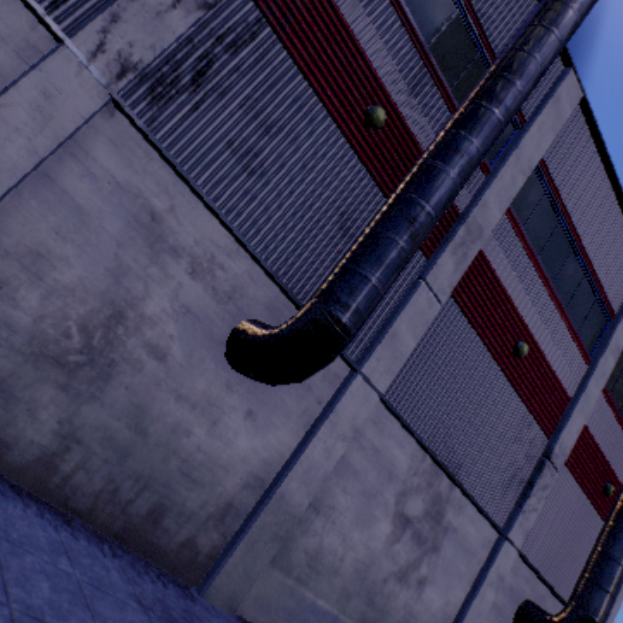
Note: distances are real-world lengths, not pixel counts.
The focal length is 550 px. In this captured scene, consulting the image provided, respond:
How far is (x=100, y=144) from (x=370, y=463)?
28.6 ft

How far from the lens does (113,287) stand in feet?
27.6

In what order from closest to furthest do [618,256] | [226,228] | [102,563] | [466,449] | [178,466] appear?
[102,563] → [226,228] → [178,466] → [466,449] → [618,256]

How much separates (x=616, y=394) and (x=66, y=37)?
1973cm

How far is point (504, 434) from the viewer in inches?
620

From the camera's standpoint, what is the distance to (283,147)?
963cm

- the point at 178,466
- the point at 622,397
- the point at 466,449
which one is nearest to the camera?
the point at 178,466

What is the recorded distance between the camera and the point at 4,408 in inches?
311

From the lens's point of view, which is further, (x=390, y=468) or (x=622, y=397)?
(x=622, y=397)

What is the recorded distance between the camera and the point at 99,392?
868cm

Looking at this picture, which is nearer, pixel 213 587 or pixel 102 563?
pixel 102 563

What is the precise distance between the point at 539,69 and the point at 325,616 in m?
12.2

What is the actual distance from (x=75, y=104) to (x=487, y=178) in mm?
9580

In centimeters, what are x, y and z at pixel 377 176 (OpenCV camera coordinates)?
(134, -280, 1111)

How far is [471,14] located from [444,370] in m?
8.26

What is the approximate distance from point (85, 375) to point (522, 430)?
1229 cm

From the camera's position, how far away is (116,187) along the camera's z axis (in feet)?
26.4

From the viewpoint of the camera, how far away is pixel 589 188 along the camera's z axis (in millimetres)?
16065

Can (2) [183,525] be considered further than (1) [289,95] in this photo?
Yes

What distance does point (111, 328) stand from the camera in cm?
855

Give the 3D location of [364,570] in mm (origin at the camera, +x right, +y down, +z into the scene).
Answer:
(1164, 5624, 13338)

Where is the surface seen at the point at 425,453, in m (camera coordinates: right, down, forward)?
(2.68, 3.23, 13.83)

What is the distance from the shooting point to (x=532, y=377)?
52.7 ft
